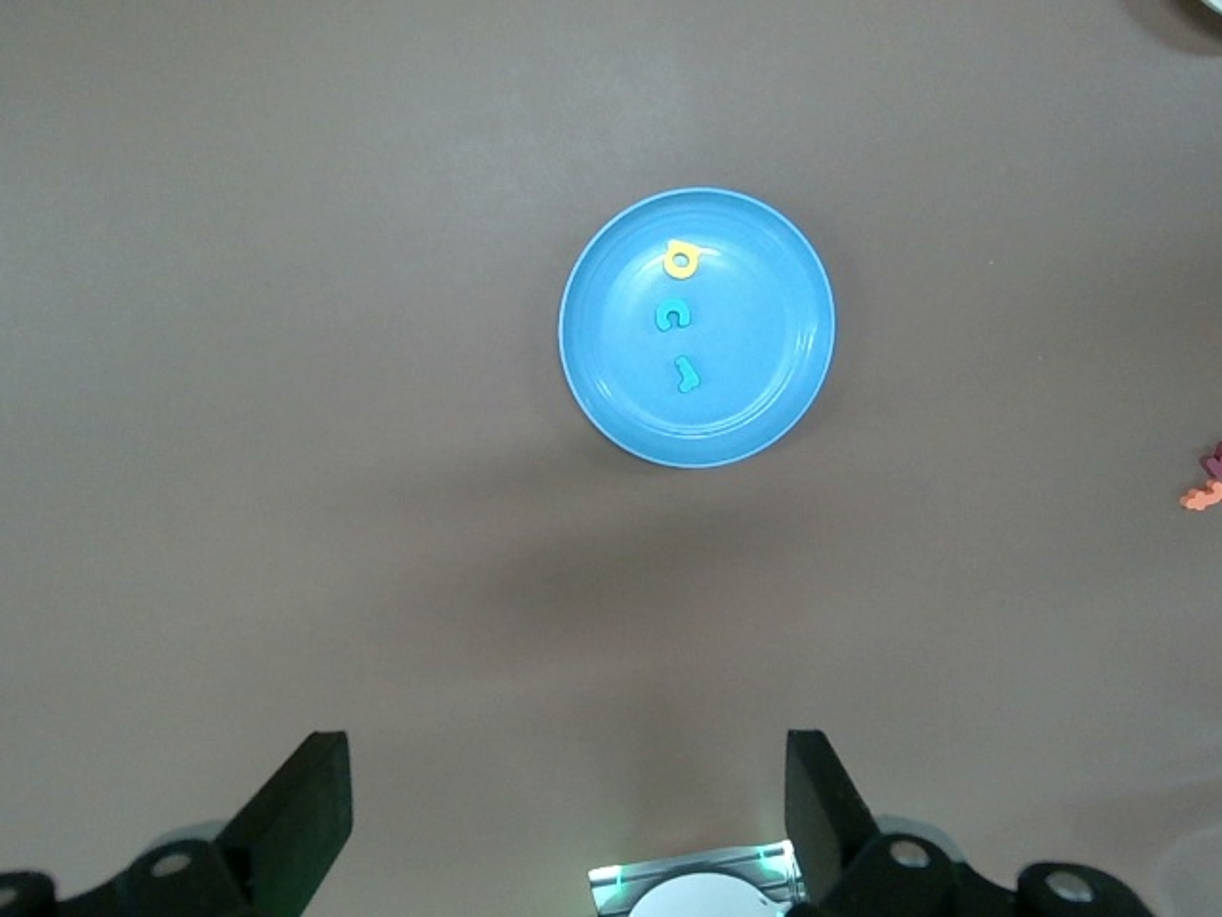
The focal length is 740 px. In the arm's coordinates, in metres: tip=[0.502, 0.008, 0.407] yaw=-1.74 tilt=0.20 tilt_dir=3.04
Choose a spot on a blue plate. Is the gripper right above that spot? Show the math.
Blue plate: at (697, 314)
Spot straight below the gripper: (594, 400)
Offset right in the image ≈ 0.077 m
Offset up in the image ≈ 0.059 m
Image right, in the arm's axes = (cos(yaw), sin(yaw)) = (cos(-1.74), sin(-1.74)) = (-0.168, -0.986)
Image up, in the arm's axes = (-sin(yaw), cos(yaw)) = (0.986, -0.168)
Move = offset right * image right + offset up * image up = 0.077 * (-0.168, -0.986) + 0.059 * (0.986, -0.168) = (0.045, -0.086) m
Goal = tip + move = (0.502, 0.008) + (0.045, -0.086) = (0.547, -0.078) m
Distance to move = sqrt(0.045^2 + (-0.086)^2) = 0.097 m
Lined up (within 0.02 m)? 0.097 >= 0.02, so no
